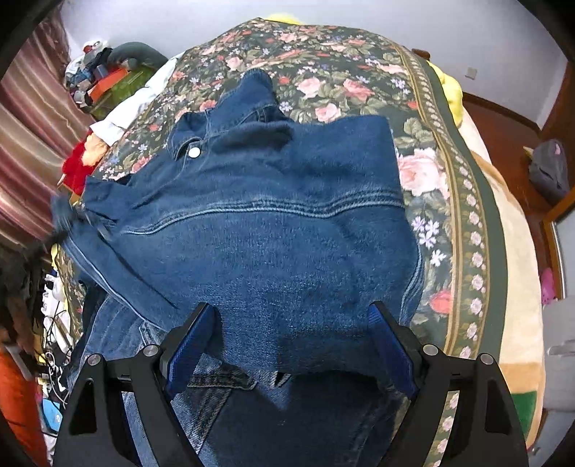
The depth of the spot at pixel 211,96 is 13.6 inches.
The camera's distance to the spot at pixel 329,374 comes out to 4.1 inches.
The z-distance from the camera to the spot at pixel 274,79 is 11.7 inches.
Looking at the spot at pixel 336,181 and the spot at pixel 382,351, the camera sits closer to the spot at pixel 382,351.
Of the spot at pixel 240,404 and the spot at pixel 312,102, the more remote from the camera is the spot at pixel 312,102.
